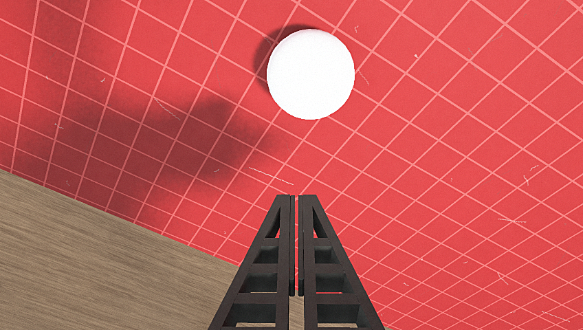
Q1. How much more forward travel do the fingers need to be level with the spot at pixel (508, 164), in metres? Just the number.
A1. 0.100

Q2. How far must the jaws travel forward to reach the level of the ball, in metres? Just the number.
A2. 0.069

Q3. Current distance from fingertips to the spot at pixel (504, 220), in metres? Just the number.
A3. 0.211

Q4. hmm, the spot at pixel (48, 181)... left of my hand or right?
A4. left

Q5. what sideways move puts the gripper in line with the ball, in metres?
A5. right 0.006

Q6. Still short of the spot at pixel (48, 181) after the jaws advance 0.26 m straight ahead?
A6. nope

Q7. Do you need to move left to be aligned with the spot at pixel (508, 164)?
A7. nope

